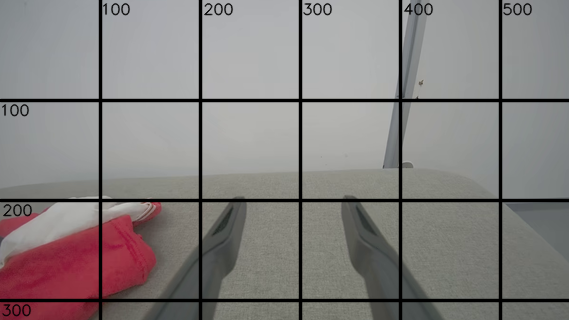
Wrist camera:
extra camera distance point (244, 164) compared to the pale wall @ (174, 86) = 8.9cm
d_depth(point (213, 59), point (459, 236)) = 21.9cm
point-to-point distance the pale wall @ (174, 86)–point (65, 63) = 24.1cm
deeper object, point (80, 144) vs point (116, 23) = point (80, 144)
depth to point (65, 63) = 51.4cm
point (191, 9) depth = 47.3cm
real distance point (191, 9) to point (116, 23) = 16.1cm
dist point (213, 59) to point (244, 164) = 26.0cm
